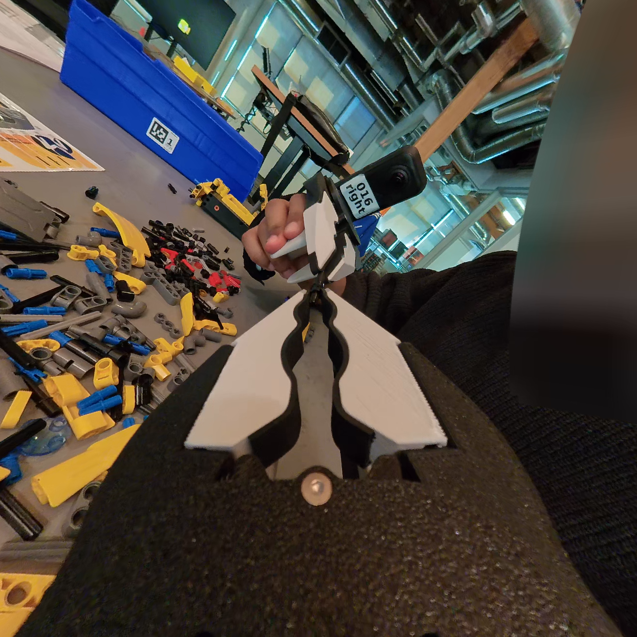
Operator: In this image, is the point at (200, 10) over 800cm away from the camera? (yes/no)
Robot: No.
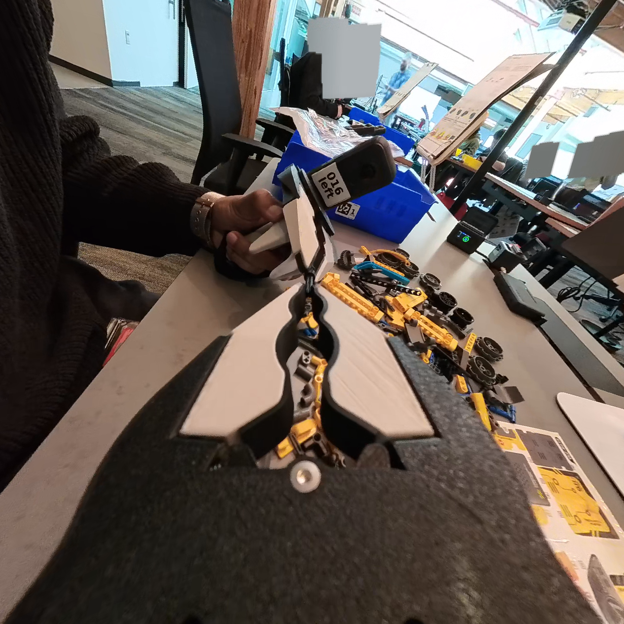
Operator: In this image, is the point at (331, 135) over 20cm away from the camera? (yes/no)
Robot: Yes.
